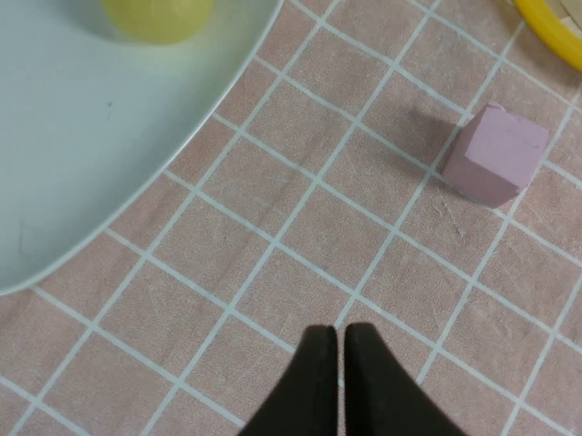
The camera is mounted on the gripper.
Q: In a left-to-right scan of the image, is the yellow bun met before or after the midpoint?
A: before
Q: Counting pixel columns from the left edge, does the small pink cube at [494, 154] sit in a higher-numbered column than the yellow bun?
A: yes
Q: Sweeping your gaze up the frame from its lower edge, which would you notice first, the small pink cube at [494, 154] or the yellow bun?
A: the small pink cube
